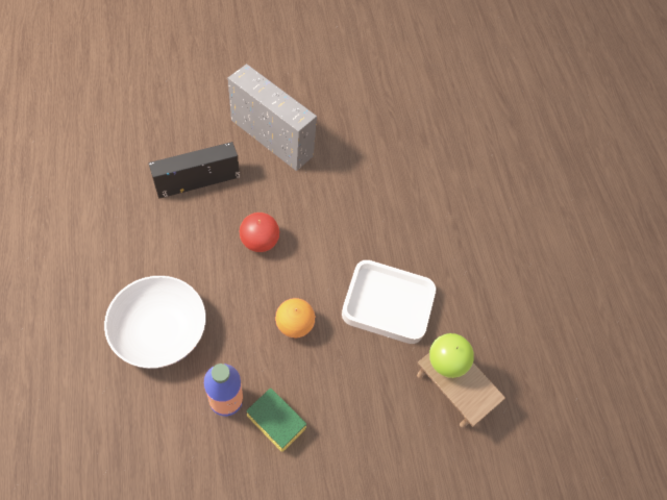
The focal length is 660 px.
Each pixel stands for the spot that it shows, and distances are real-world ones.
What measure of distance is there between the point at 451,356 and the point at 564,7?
3.865ft

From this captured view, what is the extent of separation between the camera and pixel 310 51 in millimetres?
1702

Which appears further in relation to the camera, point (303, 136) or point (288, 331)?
point (303, 136)

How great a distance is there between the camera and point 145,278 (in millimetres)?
1308

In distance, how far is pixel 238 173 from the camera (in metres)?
1.485

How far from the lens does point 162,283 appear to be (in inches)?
52.21

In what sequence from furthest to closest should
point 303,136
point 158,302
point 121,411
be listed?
point 303,136 > point 158,302 > point 121,411

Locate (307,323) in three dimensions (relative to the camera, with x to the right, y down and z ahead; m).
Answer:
(-0.049, 0.142, 1.285)

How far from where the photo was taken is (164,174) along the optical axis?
1.390 m

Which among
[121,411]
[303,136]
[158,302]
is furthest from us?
[303,136]

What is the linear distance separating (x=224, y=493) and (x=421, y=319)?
51.1 cm

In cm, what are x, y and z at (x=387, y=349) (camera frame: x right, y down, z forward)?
(10.8, 20.0, 133.6)

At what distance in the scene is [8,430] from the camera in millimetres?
1203

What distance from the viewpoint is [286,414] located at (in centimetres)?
122.3

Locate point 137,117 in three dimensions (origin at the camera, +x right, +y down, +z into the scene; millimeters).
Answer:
(-462, -312, 1559)

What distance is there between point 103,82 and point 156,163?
34.7 centimetres

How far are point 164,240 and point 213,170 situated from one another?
0.603 ft

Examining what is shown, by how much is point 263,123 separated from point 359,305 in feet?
1.515

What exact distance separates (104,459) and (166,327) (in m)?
0.267

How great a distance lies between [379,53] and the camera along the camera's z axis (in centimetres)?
171.9

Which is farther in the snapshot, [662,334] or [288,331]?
[662,334]

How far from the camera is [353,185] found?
151.7 centimetres

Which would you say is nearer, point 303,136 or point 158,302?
point 158,302
